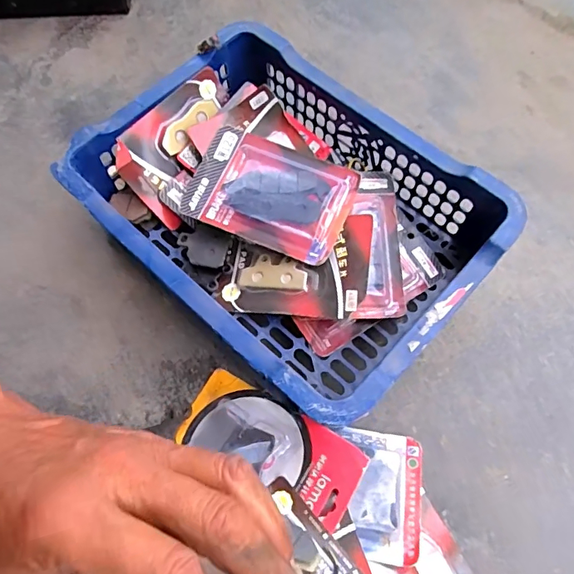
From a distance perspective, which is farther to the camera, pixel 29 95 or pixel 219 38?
pixel 29 95

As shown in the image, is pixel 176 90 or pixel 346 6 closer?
pixel 176 90

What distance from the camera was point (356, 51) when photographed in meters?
0.652

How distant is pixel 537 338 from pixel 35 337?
0.525m

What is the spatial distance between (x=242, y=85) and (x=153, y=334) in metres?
0.285

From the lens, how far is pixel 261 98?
0.499 meters

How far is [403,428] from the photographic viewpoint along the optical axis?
0.459 metres

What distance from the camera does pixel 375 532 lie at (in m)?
0.397

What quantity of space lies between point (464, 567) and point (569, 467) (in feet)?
0.443

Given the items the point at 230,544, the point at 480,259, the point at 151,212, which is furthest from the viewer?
the point at 151,212

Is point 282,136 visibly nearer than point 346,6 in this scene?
Yes

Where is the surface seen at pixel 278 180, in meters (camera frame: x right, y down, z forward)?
(-0.009, -0.104, 0.464)

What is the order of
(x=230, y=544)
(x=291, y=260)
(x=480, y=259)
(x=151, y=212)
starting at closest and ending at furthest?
(x=230, y=544)
(x=480, y=259)
(x=291, y=260)
(x=151, y=212)

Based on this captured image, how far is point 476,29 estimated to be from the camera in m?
0.682

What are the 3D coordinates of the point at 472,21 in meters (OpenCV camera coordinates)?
(0.268, -0.385, 0.689)

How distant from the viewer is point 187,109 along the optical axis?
19.59 inches

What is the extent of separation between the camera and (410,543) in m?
0.393

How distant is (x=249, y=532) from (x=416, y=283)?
0.339m

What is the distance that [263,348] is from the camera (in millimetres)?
372

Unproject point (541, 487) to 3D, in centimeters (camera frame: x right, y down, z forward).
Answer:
(23.3, 18.4, 43.6)

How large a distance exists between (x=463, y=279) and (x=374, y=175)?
159 millimetres

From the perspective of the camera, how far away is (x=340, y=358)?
44.9 cm

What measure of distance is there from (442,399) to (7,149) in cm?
59.6
